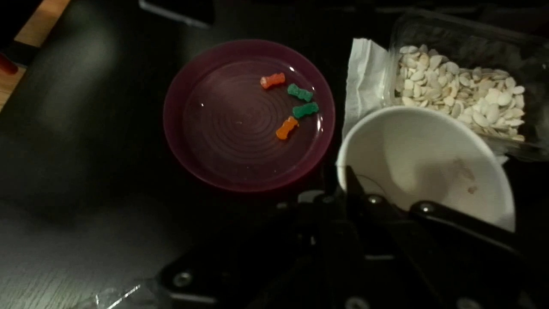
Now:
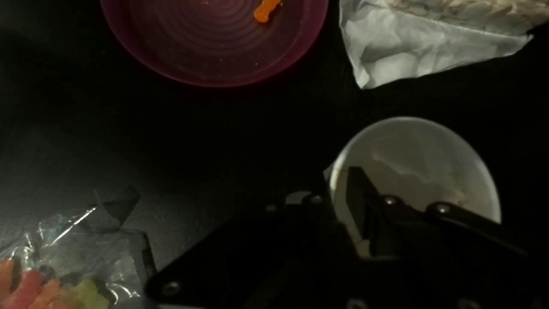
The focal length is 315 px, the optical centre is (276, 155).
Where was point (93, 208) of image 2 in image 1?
[137, 285]
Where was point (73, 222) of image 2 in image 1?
[122, 295]
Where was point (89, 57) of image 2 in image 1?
[149, 161]
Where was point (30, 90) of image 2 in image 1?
[102, 185]
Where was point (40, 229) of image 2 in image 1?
[96, 297]
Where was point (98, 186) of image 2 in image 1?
[142, 266]
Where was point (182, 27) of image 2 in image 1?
[220, 141]
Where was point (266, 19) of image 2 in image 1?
[285, 137]
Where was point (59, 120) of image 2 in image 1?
[120, 210]
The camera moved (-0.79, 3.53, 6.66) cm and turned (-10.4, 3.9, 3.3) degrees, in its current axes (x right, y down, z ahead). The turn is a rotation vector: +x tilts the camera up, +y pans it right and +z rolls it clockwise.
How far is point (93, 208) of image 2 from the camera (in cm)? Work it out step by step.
Match in image 1: (137, 285)
Lens distortion: small
With the camera's turn undone = (137, 285) rotated by (10.4, -3.9, -3.3) degrees = (126, 233)
Parallax in x = 126 - 93 = 33 px
Pixels from centre = 126 - 276 = -150 px
Depth = (focal length * move right - pixels from centre * move ahead) / parallax = (315 * (-0.79) - (-150) * 6.66) / 33 = (-248.85 - (-999)) / 33 = 750.15 / 33 = 22.7 cm
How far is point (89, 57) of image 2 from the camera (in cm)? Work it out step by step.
Match in image 1: (149, 161)
Lens distortion: small
With the camera's turn undone = (149, 161) rotated by (10.4, -3.9, -3.3) degrees = (121, 111)
Parallax in y = 111 - 57 = 54 px
Pixels from centre = 111 - 155 = -44 px
Depth = (focal length * move down - pixels from centre * move ahead) / parallax = (315 * 3.53 - (-44) * 6.66) / 54 = (1111.95 - (-293.04)) / 54 = 1404.99 / 54 = 26.0 cm
